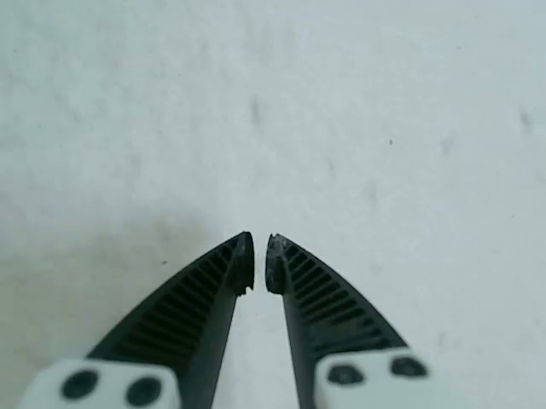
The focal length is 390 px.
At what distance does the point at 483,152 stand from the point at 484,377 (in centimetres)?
10.9

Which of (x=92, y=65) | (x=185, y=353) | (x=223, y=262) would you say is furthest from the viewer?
(x=92, y=65)

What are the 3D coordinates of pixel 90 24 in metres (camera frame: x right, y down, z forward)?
(-0.066, -0.065, 0.145)

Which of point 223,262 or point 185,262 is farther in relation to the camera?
point 185,262

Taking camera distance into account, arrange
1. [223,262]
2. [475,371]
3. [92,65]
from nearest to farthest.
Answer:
[223,262] → [92,65] → [475,371]

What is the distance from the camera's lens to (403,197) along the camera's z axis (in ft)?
0.592

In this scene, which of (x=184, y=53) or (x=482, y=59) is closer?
(x=184, y=53)

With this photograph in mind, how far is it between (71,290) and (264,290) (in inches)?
2.68

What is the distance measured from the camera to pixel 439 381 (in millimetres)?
72

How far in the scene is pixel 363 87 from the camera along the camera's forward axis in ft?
0.596

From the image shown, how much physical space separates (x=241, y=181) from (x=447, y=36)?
5.48 inches

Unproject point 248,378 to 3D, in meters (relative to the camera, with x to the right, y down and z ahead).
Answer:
(-0.007, 0.067, 0.144)

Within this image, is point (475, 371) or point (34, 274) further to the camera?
point (475, 371)

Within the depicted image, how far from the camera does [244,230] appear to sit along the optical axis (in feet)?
0.502

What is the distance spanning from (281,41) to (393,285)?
0.389ft

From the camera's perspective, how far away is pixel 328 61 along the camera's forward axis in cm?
17.7

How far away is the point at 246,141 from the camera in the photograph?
15.9cm

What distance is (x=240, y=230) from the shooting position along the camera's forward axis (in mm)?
152

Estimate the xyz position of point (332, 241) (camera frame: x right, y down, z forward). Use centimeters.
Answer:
(2.7, 1.9, 16.5)

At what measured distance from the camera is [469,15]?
0.212 metres

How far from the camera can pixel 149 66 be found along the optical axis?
0.150m

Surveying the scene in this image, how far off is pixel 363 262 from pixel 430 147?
2.67 inches
